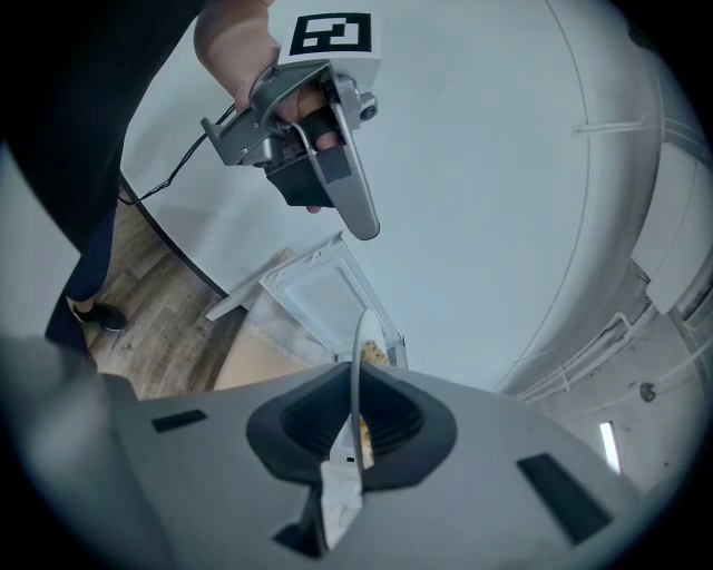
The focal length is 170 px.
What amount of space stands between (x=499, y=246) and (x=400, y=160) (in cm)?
54.9

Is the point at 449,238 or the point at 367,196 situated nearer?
the point at 367,196

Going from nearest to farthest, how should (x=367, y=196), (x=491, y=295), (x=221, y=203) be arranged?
(x=367, y=196) < (x=221, y=203) < (x=491, y=295)

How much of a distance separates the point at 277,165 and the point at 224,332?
1009mm

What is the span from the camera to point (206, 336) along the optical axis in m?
0.686

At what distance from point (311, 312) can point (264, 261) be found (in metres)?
0.421

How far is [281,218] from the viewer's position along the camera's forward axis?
0.564 meters

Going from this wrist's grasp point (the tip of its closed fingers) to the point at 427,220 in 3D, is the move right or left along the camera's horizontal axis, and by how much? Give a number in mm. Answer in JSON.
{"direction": "right", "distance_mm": 259}

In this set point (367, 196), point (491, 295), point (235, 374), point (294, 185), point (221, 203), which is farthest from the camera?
point (491, 295)

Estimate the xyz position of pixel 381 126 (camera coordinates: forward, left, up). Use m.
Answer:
(0.381, -0.071, 0.453)

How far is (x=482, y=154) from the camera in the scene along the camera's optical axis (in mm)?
391

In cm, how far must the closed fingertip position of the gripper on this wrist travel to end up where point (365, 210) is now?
11.4

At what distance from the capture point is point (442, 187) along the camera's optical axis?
1.581 ft

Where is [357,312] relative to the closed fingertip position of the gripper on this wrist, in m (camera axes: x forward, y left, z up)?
(0.315, -0.007, -0.022)

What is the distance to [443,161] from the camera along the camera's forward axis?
43.0 centimetres

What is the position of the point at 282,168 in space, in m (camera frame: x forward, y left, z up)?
(0.144, 0.076, 0.116)

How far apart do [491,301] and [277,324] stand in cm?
105.4

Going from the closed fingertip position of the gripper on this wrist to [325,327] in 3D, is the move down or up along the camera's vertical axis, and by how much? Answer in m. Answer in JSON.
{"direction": "down", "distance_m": 0.077}

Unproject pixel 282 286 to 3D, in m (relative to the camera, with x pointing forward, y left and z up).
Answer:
(0.367, 0.170, -0.009)

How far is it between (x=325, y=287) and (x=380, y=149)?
1.430 ft

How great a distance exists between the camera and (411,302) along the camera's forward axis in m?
0.831

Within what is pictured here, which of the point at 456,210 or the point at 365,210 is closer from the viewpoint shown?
the point at 365,210

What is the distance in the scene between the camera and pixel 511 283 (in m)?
0.717

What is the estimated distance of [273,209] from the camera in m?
0.541

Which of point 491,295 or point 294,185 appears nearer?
point 294,185

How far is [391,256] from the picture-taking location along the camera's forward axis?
66.3 cm

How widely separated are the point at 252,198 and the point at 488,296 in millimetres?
1192
